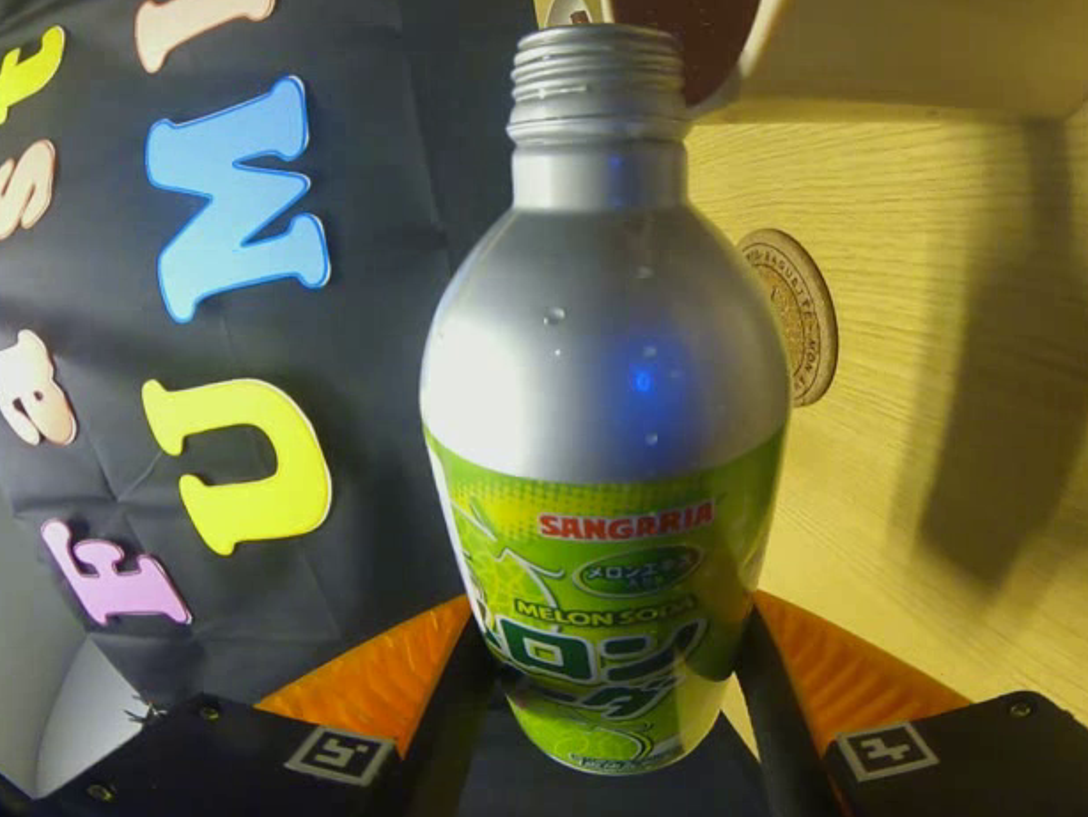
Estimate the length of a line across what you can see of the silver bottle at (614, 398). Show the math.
Real size: about 5.8 cm
Opposite edges: (422, 364), (783, 428)
Size in the image = sqrt((783 - 422)^2 + (428 - 364)^2) = 367 px
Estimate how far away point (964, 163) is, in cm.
15.9
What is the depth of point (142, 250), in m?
0.66
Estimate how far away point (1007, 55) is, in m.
0.08
